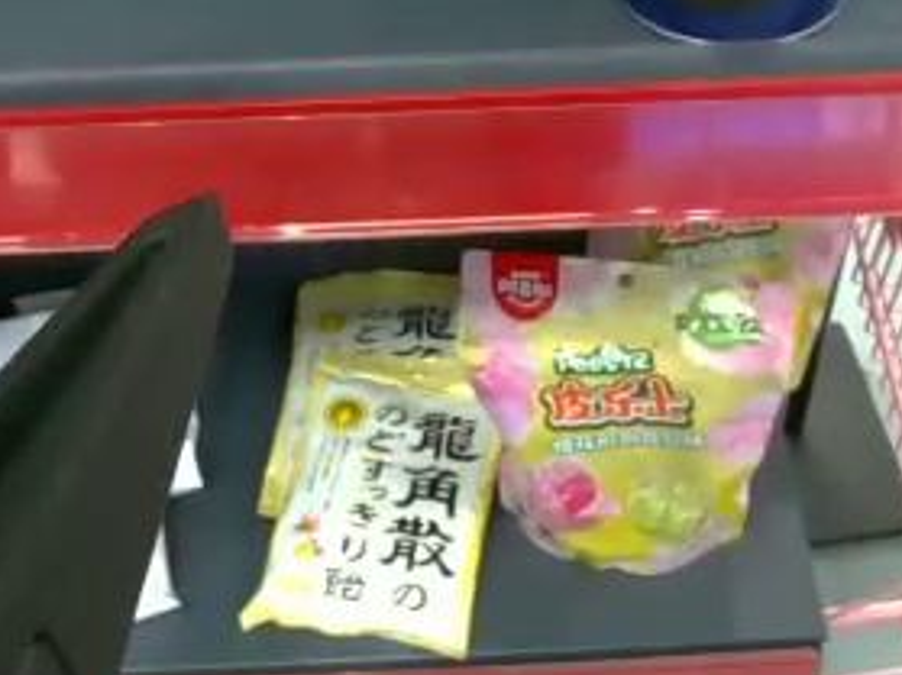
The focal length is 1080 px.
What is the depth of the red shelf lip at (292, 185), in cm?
30.2
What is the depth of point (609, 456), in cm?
58.9
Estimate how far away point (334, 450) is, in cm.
67.3
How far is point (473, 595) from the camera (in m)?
0.633
